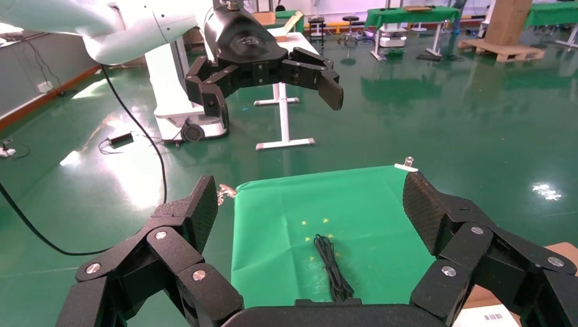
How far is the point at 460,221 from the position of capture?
105 mm

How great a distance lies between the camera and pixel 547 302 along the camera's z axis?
0.079 m

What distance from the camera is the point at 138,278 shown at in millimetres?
93

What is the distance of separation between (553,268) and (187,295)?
103mm

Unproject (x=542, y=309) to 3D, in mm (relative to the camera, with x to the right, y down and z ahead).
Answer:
(69, 39, 81)

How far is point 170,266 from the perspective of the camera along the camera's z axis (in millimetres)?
86

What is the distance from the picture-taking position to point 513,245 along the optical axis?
94 millimetres

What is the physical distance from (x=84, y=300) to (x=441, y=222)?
0.117 meters

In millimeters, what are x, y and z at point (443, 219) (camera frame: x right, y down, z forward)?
(58, 20, 112)

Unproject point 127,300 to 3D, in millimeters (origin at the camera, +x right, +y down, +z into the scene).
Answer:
(-51, 42, 92)

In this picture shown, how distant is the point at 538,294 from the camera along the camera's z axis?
0.273 feet

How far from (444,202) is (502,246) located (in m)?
0.026

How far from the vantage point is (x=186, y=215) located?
0.367ft

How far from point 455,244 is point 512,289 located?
0.94 inches

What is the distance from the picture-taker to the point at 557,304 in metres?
0.076

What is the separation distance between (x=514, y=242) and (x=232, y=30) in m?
0.280

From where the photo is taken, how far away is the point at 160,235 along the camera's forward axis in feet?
0.324

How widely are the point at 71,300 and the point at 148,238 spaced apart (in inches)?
1.03
